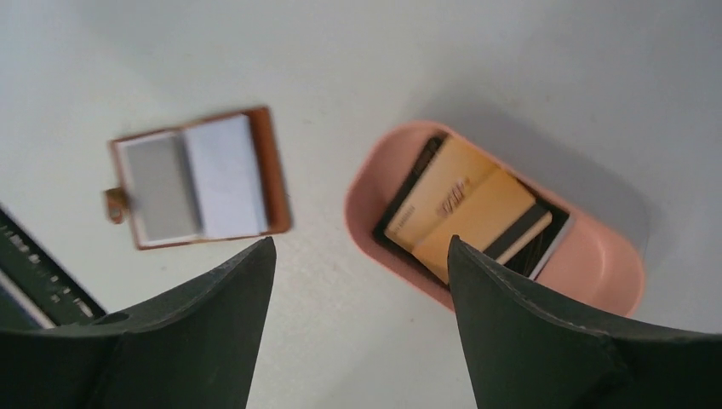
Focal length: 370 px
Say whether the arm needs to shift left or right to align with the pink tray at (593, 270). right
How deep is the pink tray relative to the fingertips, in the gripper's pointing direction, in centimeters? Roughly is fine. 4 centimetres
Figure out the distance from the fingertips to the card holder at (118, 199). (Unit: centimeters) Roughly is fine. 28 centimetres
